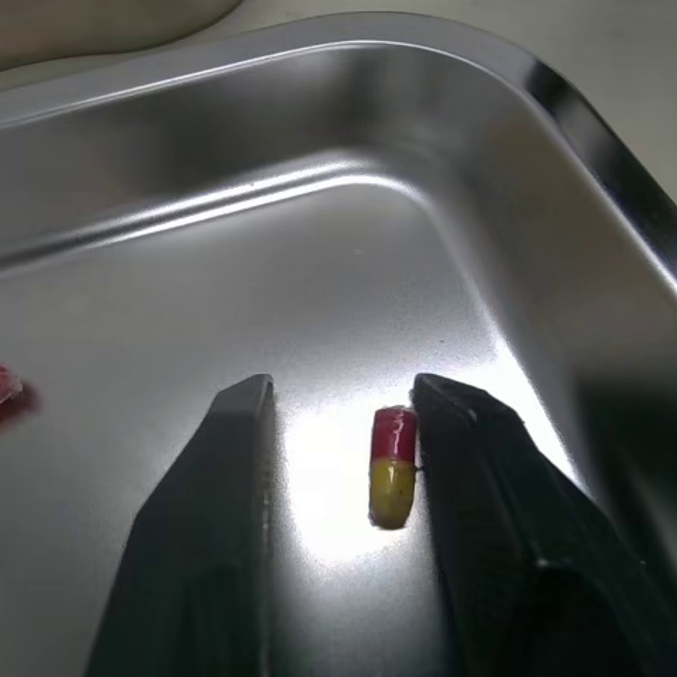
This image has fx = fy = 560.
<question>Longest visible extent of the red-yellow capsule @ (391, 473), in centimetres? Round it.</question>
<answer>2 cm</answer>
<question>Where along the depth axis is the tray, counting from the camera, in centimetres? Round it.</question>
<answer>13 cm</answer>
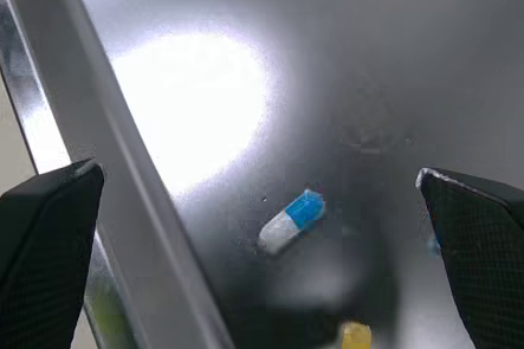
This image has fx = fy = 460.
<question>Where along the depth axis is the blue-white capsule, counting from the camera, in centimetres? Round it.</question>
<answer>14 cm</answer>
